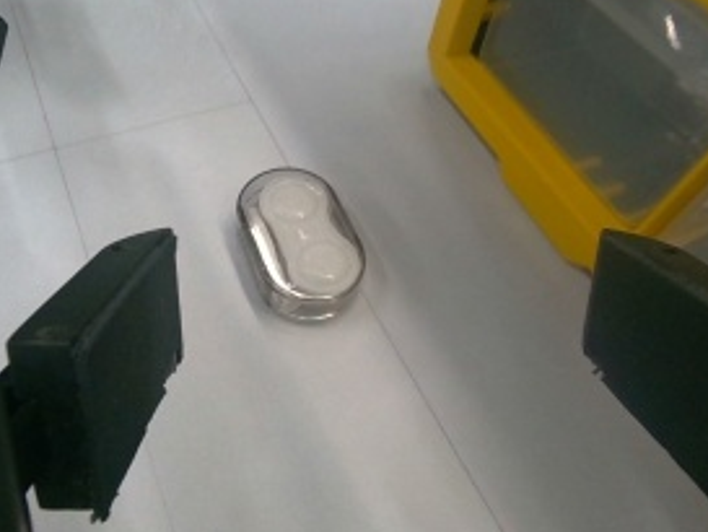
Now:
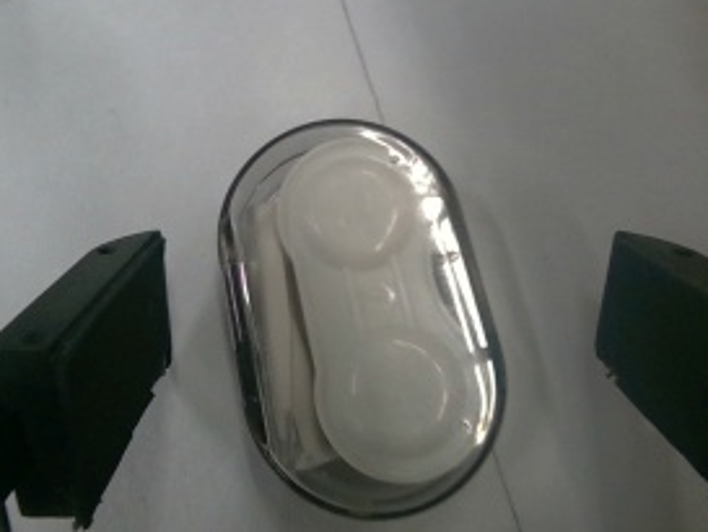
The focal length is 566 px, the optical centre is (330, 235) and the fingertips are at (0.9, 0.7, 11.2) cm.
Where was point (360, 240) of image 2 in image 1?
[297, 212]
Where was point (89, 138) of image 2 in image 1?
[153, 195]
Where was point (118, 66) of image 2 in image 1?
[163, 164]
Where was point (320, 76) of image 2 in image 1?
[264, 162]
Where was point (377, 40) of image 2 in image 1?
[289, 147]
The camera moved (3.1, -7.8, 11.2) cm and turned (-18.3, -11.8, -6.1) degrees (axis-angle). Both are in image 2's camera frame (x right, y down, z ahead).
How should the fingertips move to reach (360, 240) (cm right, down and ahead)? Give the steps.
Same point in image 1: (297, 212)
Lens distortion: small
Without the rotation = (297, 212) rotated by (18.3, 11.8, 6.1) degrees = (430, 23)
Shift in y = 23 - 240 = -217 px
Pixels from centre = 23 - 235 = -212 px
Depth = (focal length · move down - pixels from centre · move ahead) / shift = (566 · (-7.8) - (-212) · 11.2) / (-217) = (-4414.8 - (-2374.4)) / (-217) = -2040.4 / (-217) = 9.4 cm
Right of the camera = (x - centre x) · depth / focal length = (360 - 330) · 9.4 / 566 = 0.5 cm
Down from the camera = (y - centre y) · depth / focal length = (240 - 235) · 9.4 / 566 = 0.1 cm
From the fingertips = (right, down, depth) - fingertips = (0.5, 0.1, 9.4) - (0.9, 0.7, 11.2) = (-0.4, -0.6, -1.8) cm
Would closing now pinch that exact spot? maybe
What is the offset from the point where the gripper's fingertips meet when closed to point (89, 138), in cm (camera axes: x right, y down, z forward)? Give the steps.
Same point in image 1: (153, 195)
Lens distortion: small
Without the rotation = (153, 195) rotated by (18.3, 11.8, 6.1) degrees = (282, -6)
Shift in x = 282 - 89 = 193 px
Pixels from centre = 282 - 330 = -48 px
Depth = (focal length · move right - pixels from centre · move ahead) / shift = (566 · 3.1 - (-48) · 11.2) / 193 = (1754.6 - (-537.6)) / 193 = 2292.2 / 193 = 11.9 cm
Right of the camera = (x - centre x) · depth / focal length = (89 - 330) · 11.9 / 566 = -5.1 cm
Down from the camera = (y - centre y) · depth / focal length = (138 - 235) · 11.9 / 566 = -2.0 cm
From the fingertips = (right, down, depth) - fingertips = (-5.1, -2.0, 11.9) - (0.9, 0.7, 11.2) = (-6.0, -2.7, 0.7) cm
Would closing now pinch that exact spot? no
